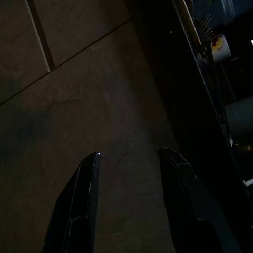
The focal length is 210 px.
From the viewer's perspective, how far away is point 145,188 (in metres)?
0.358

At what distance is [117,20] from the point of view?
37.0 cm

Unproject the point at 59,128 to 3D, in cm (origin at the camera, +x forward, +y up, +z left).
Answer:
(43.3, -0.3, 13.9)

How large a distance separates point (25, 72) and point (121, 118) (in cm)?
26.6

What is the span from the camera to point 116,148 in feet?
1.242

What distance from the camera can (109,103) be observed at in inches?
15.02

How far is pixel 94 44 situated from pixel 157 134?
0.668 feet

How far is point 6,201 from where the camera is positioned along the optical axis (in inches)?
20.29

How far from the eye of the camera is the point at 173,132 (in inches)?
13.17

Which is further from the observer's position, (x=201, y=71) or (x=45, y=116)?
(x=45, y=116)

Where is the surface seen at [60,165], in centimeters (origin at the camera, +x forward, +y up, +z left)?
(43.4, -8.1, 13.6)

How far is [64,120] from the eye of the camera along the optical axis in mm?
427

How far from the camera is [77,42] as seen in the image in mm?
407

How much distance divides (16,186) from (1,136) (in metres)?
0.129

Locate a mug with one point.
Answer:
[220,47]

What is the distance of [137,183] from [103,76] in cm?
19.9

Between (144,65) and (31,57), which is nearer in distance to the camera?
(144,65)
